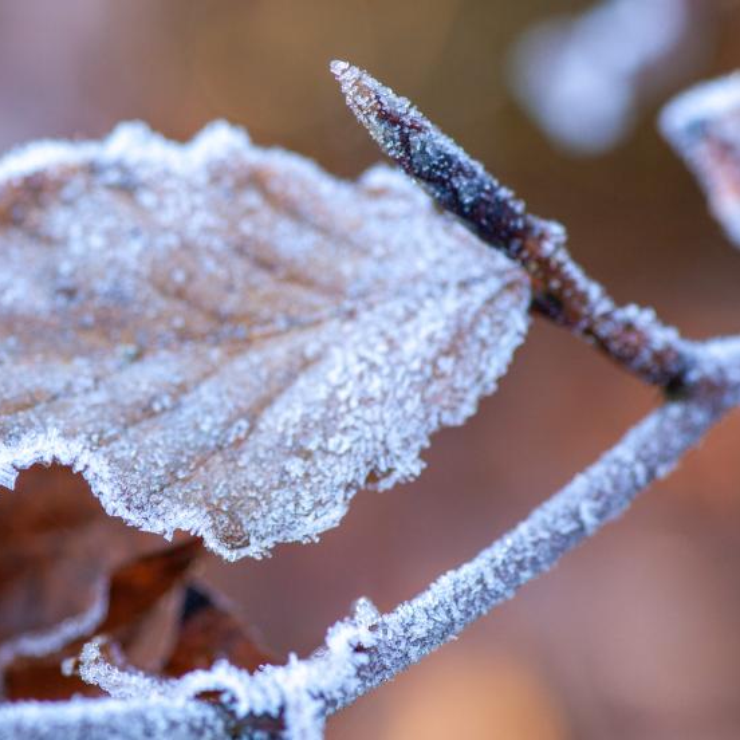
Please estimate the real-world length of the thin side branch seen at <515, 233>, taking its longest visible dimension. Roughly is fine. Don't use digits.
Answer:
One inch
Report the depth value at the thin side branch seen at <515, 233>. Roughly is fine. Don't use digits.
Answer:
Four inches
